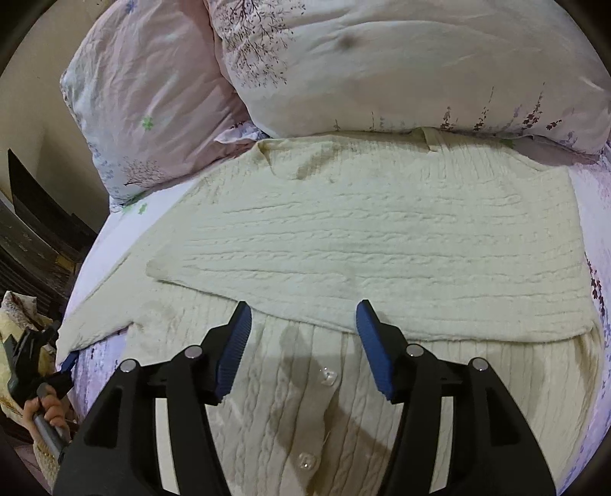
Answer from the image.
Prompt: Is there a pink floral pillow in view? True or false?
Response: True

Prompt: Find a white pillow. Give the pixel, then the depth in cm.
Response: (401, 68), 13.5 cm

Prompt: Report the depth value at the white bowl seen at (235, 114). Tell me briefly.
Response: This image doesn't seem to have a white bowl in it.

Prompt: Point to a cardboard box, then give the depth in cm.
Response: I can't find the cardboard box in this picture.

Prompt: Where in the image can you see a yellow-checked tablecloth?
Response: I don't see a yellow-checked tablecloth.

